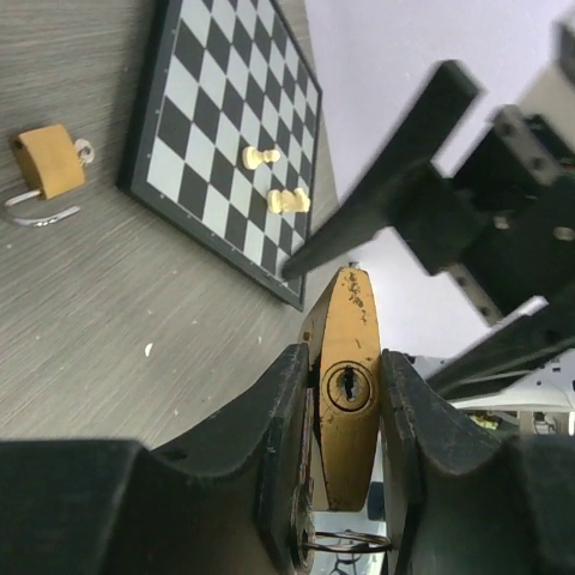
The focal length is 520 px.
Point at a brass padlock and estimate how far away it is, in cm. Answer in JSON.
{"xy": [53, 158], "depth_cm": 29.1}
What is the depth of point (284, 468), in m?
0.094
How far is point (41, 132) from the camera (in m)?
0.286
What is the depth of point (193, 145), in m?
0.411
